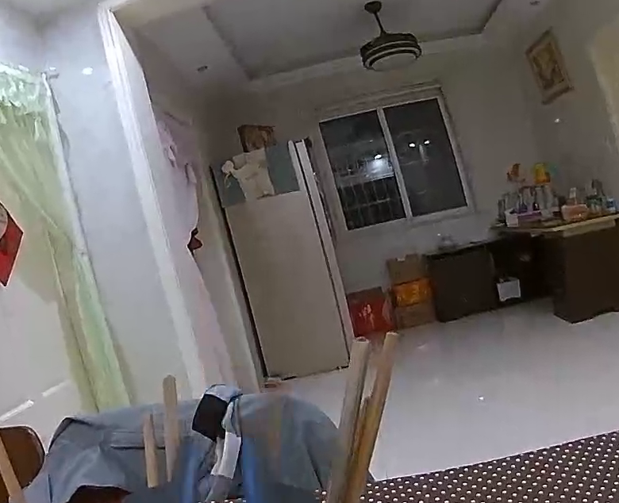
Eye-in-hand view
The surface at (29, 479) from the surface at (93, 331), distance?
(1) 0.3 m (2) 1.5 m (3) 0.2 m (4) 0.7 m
(2) 1.5 m
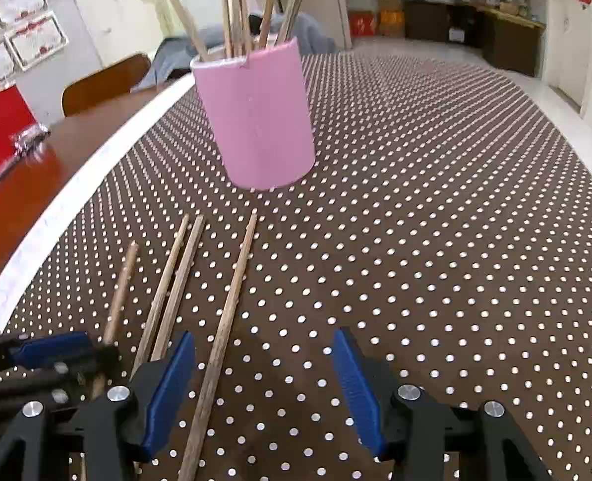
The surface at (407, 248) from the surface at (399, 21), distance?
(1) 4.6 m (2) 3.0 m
(1) 4.6 m
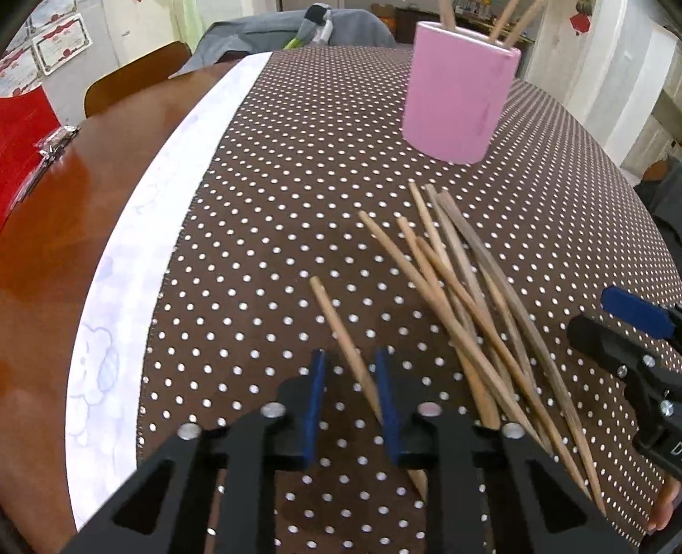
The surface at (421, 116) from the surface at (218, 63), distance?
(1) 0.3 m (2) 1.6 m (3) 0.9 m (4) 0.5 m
(4) 0.5 m
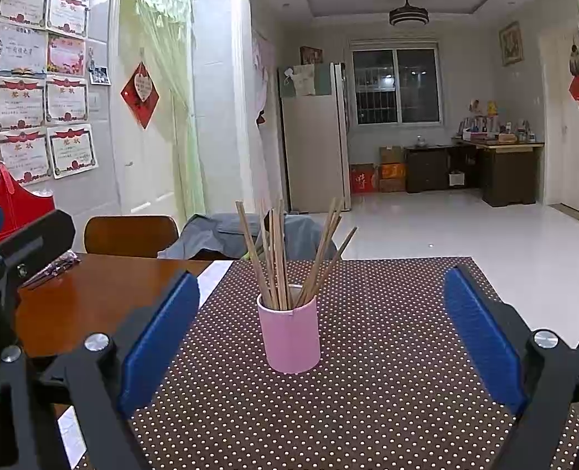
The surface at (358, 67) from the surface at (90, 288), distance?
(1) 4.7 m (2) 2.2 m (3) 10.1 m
(1) 4.7 m
